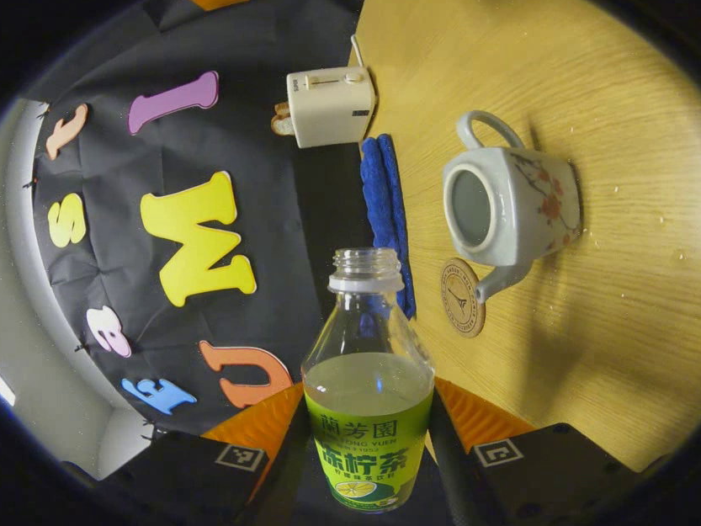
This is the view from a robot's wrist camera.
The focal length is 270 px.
In camera coordinates, the point at (501, 232) has a depth of 0.10 metres.
The photo places the lidless teapot at (508, 202) at a depth of 0.09 metres.
Between the lidless teapot at (508, 202) and the point at (586, 322), the distance is 0.11 metres.
Relative to the camera, the point at (411, 183) sits at a depth of 0.35 metres.
The depth of the point at (215, 394) is 0.73 metres.
The depth of the point at (504, 351) is 0.21 metres.
The z-distance from the camera to the point at (209, 113) is 0.50 metres.
